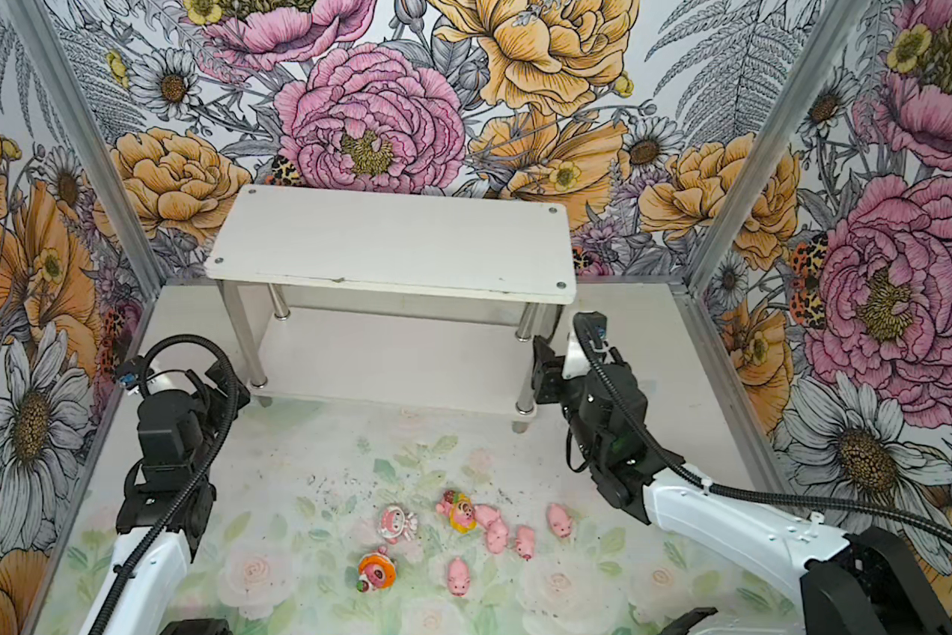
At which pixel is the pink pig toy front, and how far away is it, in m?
(459, 576), 0.823 m
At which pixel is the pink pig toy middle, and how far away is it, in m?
(526, 537), 0.877 m
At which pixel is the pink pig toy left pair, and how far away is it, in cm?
(496, 534), 85.3 cm
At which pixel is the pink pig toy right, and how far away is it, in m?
(558, 519), 0.883 m
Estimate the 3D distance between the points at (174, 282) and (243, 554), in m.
0.65
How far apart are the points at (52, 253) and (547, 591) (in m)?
0.93
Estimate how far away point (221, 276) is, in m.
0.77
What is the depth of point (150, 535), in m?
0.53
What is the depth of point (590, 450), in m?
0.69
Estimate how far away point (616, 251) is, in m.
1.23
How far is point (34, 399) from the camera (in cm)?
85.9
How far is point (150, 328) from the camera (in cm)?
112.9
